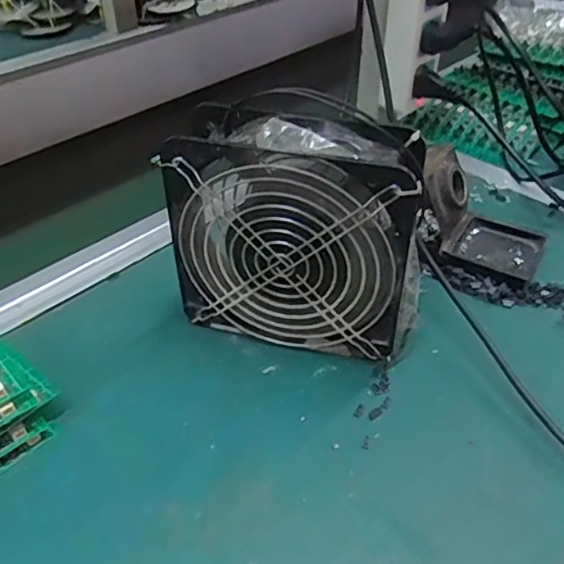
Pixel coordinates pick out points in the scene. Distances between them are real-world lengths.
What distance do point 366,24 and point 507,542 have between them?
1.577 ft

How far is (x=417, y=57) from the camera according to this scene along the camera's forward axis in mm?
573

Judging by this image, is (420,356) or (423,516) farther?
(420,356)

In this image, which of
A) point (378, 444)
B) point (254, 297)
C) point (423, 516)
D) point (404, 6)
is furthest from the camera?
point (404, 6)

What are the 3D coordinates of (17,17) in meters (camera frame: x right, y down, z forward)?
(-0.404, -0.404, 0.914)

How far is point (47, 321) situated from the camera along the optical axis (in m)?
0.439

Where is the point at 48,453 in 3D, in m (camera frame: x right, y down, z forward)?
(-0.139, 0.102, 0.356)

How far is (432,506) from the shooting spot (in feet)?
1.086

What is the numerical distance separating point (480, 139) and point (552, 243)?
0.544 ft

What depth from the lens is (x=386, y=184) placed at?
12.78 inches

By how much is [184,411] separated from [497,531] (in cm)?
19.2

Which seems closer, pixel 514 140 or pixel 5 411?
pixel 5 411

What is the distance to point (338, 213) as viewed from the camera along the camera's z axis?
0.340 metres

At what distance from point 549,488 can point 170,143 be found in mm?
291

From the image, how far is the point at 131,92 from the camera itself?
68.1 centimetres

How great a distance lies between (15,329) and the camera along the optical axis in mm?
430

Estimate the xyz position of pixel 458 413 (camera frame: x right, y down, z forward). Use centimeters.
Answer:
(11.1, 8.2, 37.5)

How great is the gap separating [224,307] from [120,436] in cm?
10.7

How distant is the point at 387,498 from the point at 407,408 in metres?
0.064

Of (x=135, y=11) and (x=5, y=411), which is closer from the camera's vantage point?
(x=5, y=411)

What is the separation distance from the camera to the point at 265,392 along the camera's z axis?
39.0cm

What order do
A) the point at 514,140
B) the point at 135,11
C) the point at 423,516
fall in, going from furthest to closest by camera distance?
the point at 135,11 → the point at 514,140 → the point at 423,516

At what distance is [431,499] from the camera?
0.334m
